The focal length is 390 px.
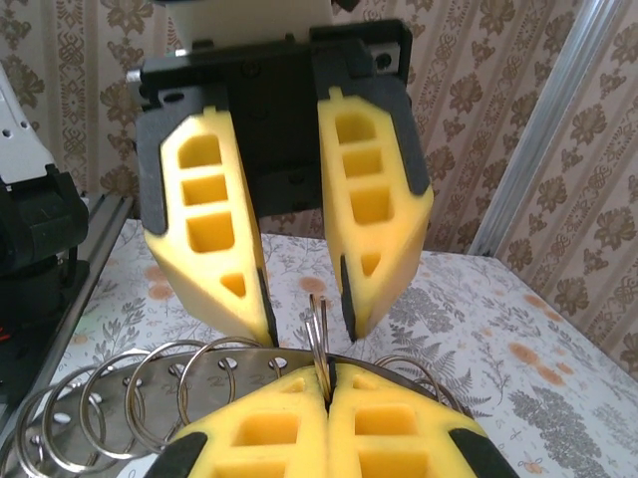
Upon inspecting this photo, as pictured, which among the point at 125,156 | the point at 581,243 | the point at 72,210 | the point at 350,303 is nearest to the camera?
the point at 350,303

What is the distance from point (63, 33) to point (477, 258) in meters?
0.786

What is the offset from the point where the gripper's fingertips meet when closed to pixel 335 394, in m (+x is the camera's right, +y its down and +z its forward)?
(0.001, -0.005, -0.018)

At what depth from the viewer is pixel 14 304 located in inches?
13.37

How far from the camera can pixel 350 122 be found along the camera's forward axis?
114 millimetres

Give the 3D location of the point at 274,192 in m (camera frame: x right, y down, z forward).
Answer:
(-0.019, -0.019, 0.158)

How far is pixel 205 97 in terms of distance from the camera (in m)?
0.119

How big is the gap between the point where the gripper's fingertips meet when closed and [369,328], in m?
0.017

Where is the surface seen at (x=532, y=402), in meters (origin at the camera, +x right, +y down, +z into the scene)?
(0.245, 0.191, 0.447)

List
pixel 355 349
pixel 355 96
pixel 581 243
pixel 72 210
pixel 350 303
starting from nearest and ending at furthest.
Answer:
1. pixel 350 303
2. pixel 355 96
3. pixel 72 210
4. pixel 355 349
5. pixel 581 243

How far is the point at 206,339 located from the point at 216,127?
348mm

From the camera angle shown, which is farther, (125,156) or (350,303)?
(125,156)

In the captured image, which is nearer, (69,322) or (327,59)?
(327,59)

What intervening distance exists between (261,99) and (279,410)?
10.0 centimetres

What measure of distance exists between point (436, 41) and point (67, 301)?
658 mm

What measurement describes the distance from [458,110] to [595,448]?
1.835 ft

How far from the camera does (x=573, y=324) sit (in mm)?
673

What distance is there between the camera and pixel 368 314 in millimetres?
92

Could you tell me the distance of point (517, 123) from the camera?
762 mm

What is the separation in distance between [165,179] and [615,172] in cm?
75.1

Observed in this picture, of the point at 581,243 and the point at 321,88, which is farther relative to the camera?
the point at 581,243

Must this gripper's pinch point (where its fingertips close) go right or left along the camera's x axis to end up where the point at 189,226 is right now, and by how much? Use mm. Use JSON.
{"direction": "left", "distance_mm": 35}

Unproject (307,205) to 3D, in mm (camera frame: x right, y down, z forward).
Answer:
(-6, -14, 167)

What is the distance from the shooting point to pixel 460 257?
0.767 metres

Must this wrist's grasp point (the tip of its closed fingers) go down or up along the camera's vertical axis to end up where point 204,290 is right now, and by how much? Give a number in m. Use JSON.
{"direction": "up", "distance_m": 0.023}

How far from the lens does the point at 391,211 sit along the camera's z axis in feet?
0.341

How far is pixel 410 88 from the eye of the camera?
682 millimetres
